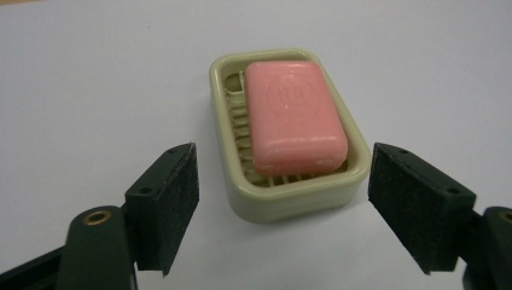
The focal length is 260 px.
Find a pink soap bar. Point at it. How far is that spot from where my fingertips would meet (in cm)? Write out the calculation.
Where the fingertips would meet: at (279, 160), depth ≈ 11.2 cm
Pink soap bar: at (297, 134), depth ≈ 14.4 cm
Forward = object depth − fingertip depth = 14.4 − 11.2 = 3.2 cm
Right of the fingertips ≈ 1.3 cm
Down from the fingertips ≈ -1.2 cm
Straight-line distance = √(forward² + right² + down²) = √(3.2² + 1.3² + (-1.2)²) = 3.7 cm
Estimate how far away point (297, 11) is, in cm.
29.8
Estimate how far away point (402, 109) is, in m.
0.216
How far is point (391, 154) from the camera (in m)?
0.090
